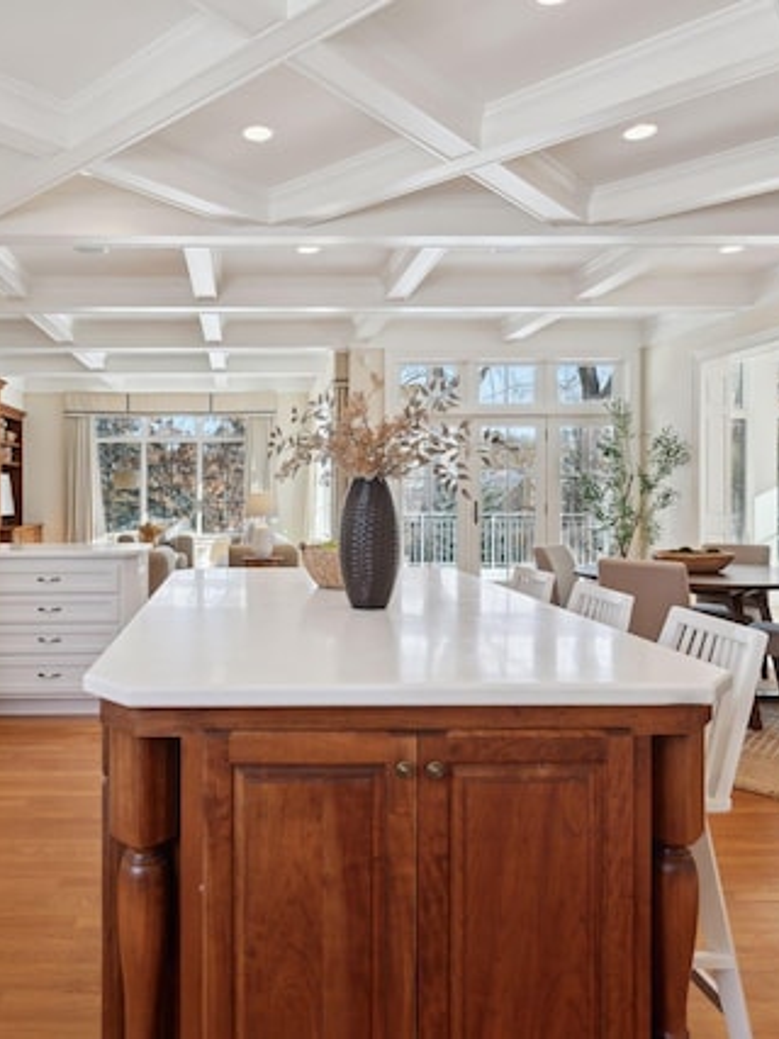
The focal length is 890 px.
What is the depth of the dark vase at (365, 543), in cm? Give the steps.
Edge pixels: (369, 476), (369, 610)
True span ≈ 33.3 cm
Span in pixels = 610 − 476 = 134 px
Depth = focal length × true span / span in pixels = 890 × 33.3 / 134 = 221.2 cm
